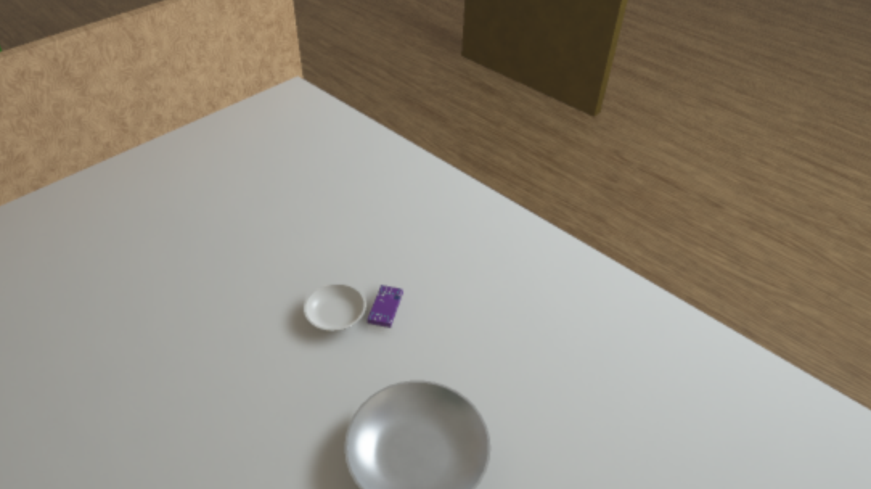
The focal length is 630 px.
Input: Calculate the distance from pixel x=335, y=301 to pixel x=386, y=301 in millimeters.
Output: approx. 72mm
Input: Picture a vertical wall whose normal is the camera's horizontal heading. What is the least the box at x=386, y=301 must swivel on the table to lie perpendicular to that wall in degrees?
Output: approx. 11 deg
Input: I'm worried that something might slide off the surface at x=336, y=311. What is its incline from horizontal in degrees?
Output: approx. 0 deg
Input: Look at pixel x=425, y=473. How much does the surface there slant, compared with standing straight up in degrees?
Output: approx. 90 deg
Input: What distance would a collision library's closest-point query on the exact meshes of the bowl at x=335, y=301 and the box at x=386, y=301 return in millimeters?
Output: approx. 8mm
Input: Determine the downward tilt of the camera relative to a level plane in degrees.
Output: approx. 44 deg
